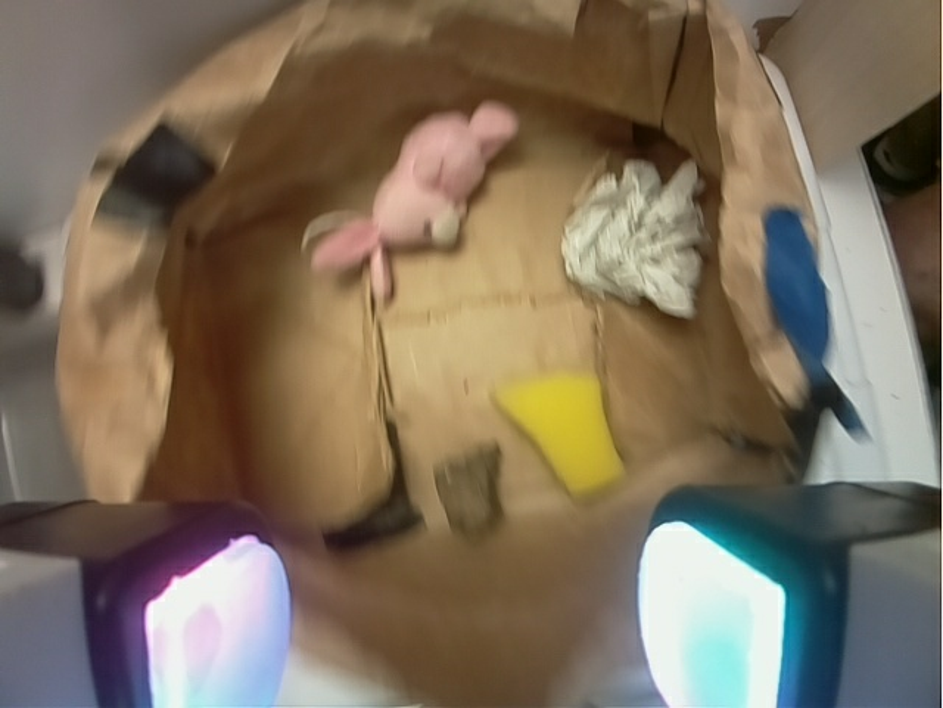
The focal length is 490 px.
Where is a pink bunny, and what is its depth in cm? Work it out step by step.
Position in the image: (420, 202)
Endpoints: (342, 269), (513, 113)
Size in the image = √((513 − 342)² + (269 − 113)²) = 231 px
Actual size ≈ 10.5 cm
Distance = focal length × actual size ÷ size in the image = 490 × 10.5 ÷ 231 = 22.3 cm
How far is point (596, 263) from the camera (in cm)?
22.3
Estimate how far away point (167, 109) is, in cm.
15.5
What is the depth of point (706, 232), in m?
0.21
